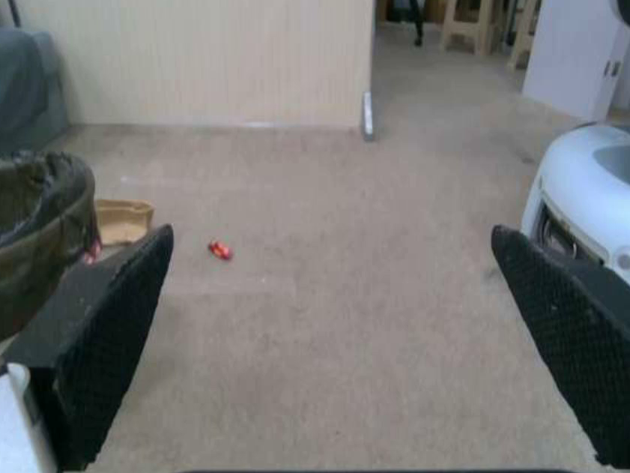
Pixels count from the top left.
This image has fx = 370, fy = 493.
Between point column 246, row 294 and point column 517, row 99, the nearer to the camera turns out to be point column 246, row 294.
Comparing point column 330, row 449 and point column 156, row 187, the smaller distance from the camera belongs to point column 330, row 449.
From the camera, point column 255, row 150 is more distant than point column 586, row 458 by seventy-nine centimetres.
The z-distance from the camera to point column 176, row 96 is one hundred forty-nine centimetres.
